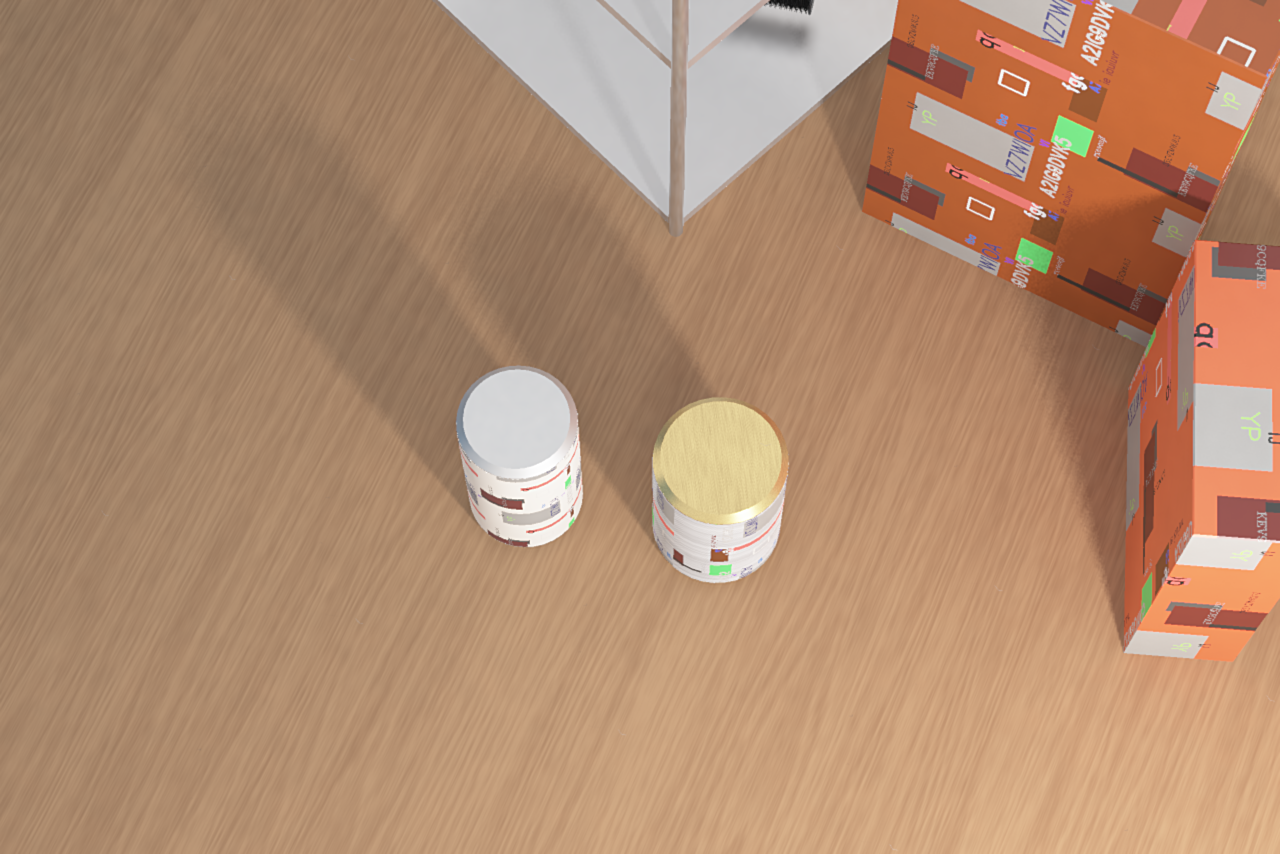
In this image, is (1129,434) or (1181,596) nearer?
(1181,596)

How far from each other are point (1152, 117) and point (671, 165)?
29.6cm

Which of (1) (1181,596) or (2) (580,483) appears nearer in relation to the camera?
(1) (1181,596)

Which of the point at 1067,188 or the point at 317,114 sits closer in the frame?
the point at 1067,188

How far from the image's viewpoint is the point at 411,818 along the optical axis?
146.3 cm

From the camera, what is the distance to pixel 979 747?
147.7 centimetres

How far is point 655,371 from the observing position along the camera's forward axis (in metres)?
1.56

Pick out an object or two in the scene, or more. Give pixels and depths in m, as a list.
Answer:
- box [1206, 460]: 1.321 m

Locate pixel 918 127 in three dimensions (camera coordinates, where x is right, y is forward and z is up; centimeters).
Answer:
(15.6, 147.3, 16.8)

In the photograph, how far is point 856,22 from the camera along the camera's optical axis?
163.9 cm

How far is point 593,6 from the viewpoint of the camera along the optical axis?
1644 mm

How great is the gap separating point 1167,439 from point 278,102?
592mm

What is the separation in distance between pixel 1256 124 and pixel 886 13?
23.9cm

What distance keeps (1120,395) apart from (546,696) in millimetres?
385

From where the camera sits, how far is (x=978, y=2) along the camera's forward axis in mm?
1330

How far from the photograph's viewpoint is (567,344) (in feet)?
5.14

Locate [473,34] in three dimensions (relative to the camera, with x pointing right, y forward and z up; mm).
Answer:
(-104, 1638, 245)

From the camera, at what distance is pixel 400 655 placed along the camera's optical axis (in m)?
1.50
